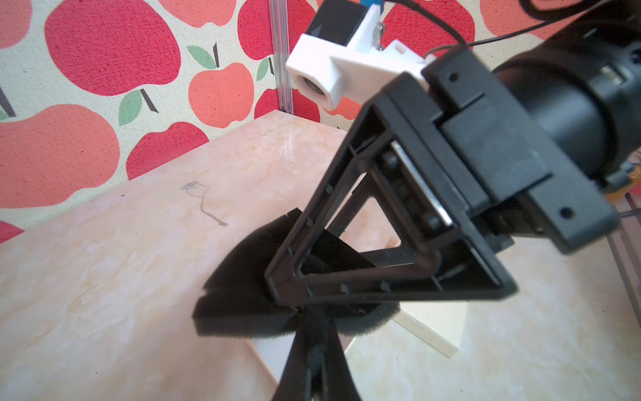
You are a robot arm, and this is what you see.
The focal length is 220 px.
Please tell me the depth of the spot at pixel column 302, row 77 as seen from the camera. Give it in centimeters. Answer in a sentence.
The spot at pixel column 302, row 77 lies at roughly 11.1cm from the camera.

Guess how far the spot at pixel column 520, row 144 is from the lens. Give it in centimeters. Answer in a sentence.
From where the picture was taken, the spot at pixel column 520, row 144 is about 6.6cm away.

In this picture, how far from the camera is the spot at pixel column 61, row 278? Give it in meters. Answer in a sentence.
The distance from the camera to the spot at pixel column 61, row 278 is 0.275m.

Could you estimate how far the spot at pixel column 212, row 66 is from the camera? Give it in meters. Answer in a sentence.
The camera sees the spot at pixel column 212, row 66 at a depth of 0.516m.

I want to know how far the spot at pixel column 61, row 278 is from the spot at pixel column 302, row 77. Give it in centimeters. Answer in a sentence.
Going straight from the spot at pixel column 61, row 278 to the spot at pixel column 302, row 77 covers 37.8cm.

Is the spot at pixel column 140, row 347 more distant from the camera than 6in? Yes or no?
Yes

